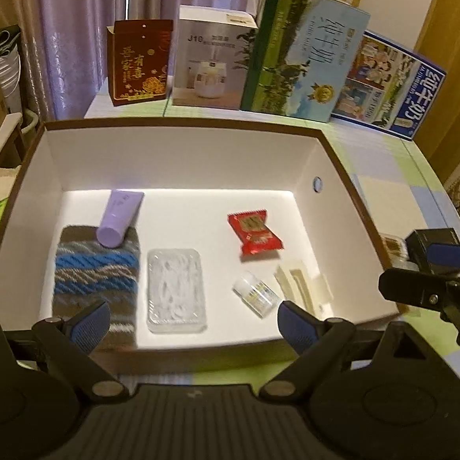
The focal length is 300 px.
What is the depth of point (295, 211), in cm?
39.9
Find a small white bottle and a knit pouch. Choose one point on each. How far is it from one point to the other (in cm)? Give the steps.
Small white bottle: pixel (255, 296), depth ~ 29.5 cm
Knit pouch: pixel (97, 275), depth ~ 28.9 cm
Offset across the image ~ 16.4 cm
Depth offset = 29.5 - 28.9 = 0.6 cm
Distance = sqrt(offset across the image**2 + depth offset**2) = sqrt(16.4**2 + 0.6**2) = 16.4 cm
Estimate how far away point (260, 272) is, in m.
0.337
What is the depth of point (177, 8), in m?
1.042
